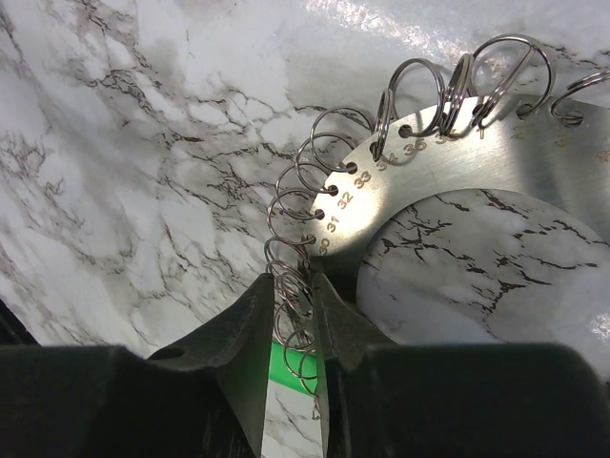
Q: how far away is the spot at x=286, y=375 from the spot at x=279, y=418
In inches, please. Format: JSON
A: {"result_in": 1.5}
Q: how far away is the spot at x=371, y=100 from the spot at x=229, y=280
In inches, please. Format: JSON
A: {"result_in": 4.5}
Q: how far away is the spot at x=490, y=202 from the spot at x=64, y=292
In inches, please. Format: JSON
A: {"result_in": 13.0}
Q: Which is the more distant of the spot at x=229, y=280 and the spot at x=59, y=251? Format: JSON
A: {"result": "spot at x=59, y=251"}
